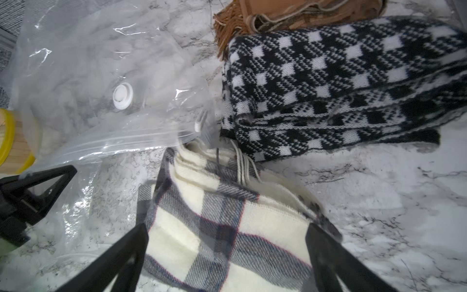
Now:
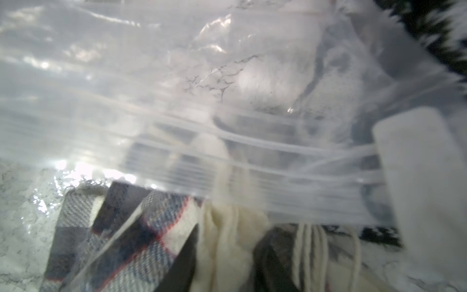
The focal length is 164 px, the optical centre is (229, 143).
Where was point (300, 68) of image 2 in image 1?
[222, 105]
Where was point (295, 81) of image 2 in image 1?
[221, 110]
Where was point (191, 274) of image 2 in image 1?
on the gripper
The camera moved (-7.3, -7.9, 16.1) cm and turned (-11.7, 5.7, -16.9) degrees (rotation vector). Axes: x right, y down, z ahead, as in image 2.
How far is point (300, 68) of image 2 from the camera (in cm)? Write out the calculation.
Match in image 1: (222, 105)
Lens distortion: small, but non-square pixels can throw off triangulation
Estimated depth ≈ 13.7 cm
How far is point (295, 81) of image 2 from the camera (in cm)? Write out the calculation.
Match in image 1: (221, 110)
Lens distortion: small
Without the rotation = (221, 110) rotated by (11.7, -5.7, 16.9) degrees = (220, 70)
Disparity in x = 220 − 295 = -75 px
Pixels from centre = 220 − 229 = -9 px
Depth = (focal length × move right − pixels from centre × move ahead) / disparity = (164 × (-7.3) − (-9) × 16.1) / (-75) = (-1197.2 − (-144.9)) / (-75) = -1052.3 / (-75) = 14.0 cm
